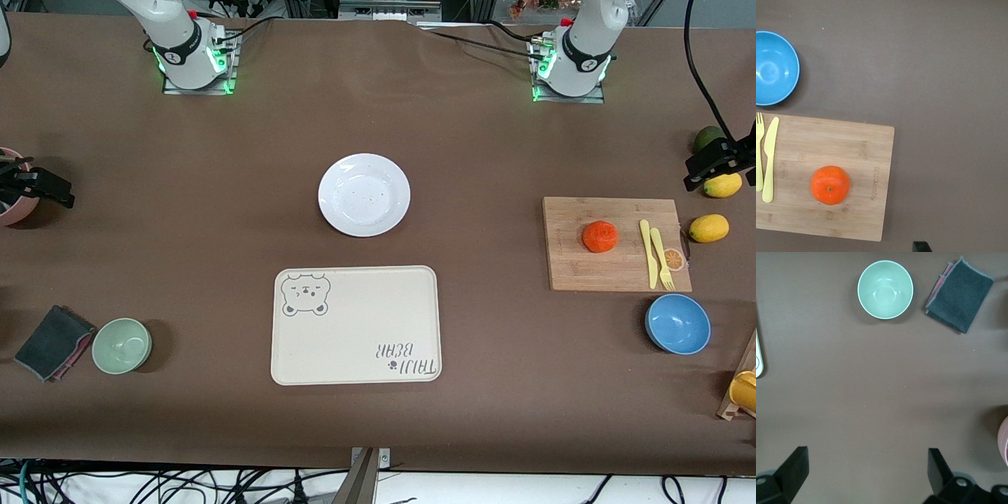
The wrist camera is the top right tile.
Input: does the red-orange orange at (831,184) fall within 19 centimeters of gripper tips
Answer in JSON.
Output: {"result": false}
